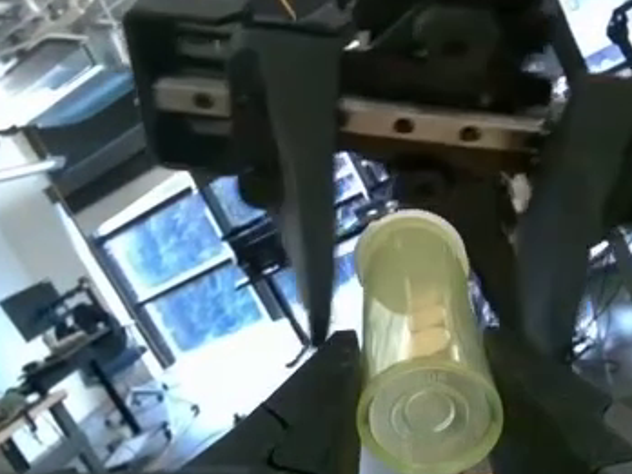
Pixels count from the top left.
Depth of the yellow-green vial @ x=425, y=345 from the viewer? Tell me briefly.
The scene depth at the yellow-green vial @ x=425, y=345 is 3.6 inches.
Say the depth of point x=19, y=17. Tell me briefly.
The camera sees point x=19, y=17 at a depth of 140.4 inches.
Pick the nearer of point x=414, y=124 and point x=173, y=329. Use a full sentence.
In the depth comparison of point x=414, y=124 and point x=173, y=329, the closer one is point x=414, y=124.
